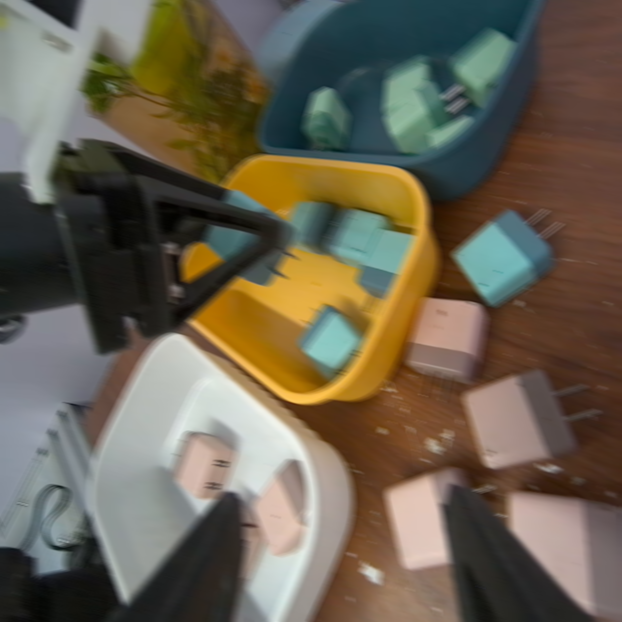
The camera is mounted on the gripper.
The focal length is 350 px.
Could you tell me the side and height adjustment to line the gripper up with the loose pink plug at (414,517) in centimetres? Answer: 4.6 cm right, 10.0 cm down
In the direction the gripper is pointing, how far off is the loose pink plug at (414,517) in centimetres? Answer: 6.8 cm
